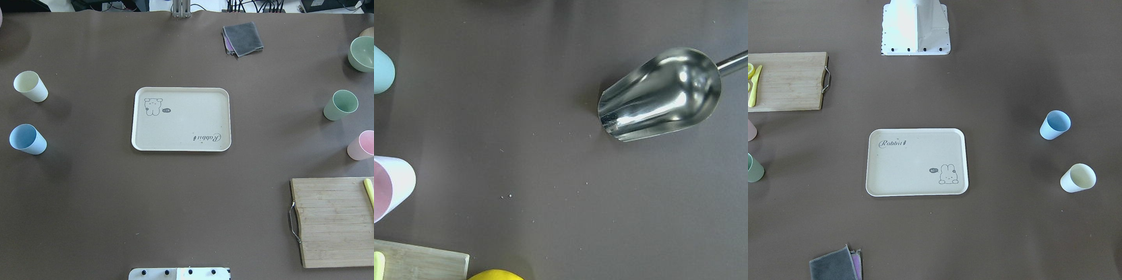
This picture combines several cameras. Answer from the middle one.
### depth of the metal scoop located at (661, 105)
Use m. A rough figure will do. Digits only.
0.39

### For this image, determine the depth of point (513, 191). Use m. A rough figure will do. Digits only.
0.41

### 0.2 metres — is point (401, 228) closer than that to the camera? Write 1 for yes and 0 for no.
0

